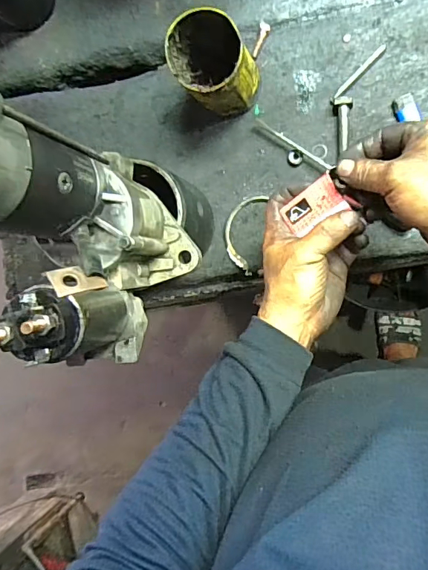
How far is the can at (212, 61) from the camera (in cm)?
47.2
